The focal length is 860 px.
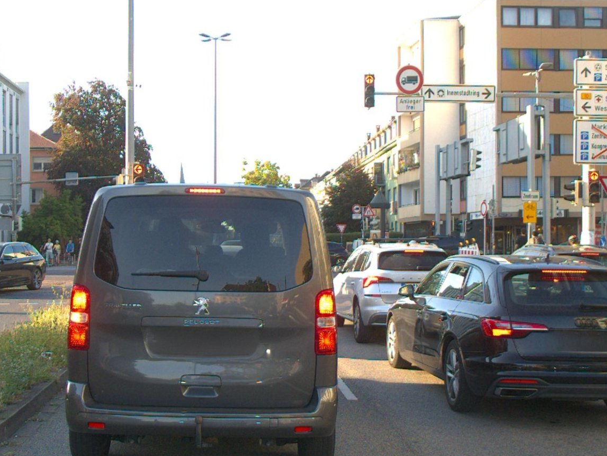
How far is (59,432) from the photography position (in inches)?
268

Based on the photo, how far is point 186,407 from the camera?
5.36m

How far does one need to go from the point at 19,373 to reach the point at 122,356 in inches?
111

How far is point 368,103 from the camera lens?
2236cm

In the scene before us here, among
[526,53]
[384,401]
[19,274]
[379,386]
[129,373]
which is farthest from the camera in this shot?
[526,53]

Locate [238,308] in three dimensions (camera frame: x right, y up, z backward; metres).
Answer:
(-0.41, -0.49, -5.45)

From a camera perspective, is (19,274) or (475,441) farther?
(19,274)

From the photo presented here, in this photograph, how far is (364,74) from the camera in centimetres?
2233

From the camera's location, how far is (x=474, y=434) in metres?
7.25

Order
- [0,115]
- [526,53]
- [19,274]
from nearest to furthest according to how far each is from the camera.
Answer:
[19,274] → [526,53] → [0,115]

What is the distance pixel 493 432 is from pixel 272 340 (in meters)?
2.77

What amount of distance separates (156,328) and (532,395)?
138 inches

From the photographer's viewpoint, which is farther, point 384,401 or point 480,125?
point 480,125

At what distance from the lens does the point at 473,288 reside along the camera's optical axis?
333 inches

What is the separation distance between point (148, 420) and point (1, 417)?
6.62 ft

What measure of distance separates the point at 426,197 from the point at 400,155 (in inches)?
307

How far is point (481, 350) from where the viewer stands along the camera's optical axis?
7.64m

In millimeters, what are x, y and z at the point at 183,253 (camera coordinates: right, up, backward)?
(-782, -161, -5587)

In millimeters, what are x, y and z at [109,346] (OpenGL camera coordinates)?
(-1236, -720, -5390)

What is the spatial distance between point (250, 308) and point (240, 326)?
0.13 meters

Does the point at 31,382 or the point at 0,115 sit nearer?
the point at 31,382

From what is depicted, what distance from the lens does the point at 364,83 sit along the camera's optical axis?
73.5ft

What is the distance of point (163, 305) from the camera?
5.43m
